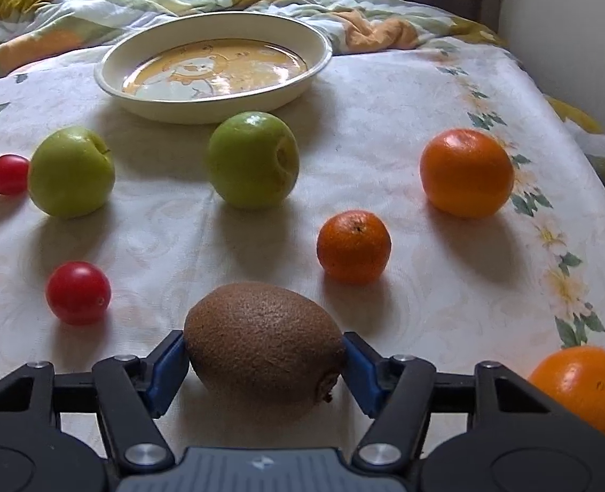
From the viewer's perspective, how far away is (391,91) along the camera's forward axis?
1.051ft

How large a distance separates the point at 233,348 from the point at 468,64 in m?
0.402

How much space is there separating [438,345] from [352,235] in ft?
0.214

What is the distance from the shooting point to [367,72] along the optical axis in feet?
1.115

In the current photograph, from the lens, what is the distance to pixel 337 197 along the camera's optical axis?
231 millimetres

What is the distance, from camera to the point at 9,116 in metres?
0.289

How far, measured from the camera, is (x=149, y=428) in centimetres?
6.3

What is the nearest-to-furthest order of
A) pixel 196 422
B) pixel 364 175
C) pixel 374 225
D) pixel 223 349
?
pixel 223 349 < pixel 196 422 < pixel 374 225 < pixel 364 175

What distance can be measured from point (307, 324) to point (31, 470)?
0.090m

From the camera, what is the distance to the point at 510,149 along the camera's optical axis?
0.278m

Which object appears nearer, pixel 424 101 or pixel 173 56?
pixel 424 101

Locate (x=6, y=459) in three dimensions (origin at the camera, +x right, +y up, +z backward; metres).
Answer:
(-0.045, -0.034, -0.043)

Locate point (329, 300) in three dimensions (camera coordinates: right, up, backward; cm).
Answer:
(1.3, -2.5, -18.6)

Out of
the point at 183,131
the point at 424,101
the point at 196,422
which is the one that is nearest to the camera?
the point at 196,422

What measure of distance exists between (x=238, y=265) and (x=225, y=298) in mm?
68

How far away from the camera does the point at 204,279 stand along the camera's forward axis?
0.189 meters

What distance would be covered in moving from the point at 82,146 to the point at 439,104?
10.80 inches

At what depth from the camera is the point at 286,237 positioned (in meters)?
0.210

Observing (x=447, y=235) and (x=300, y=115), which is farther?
(x=300, y=115)

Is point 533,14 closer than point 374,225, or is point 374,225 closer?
point 374,225

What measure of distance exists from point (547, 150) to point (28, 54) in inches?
40.46

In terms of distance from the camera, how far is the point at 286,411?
0.118 m

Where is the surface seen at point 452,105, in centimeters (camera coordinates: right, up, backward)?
(13.2, 12.0, -31.3)
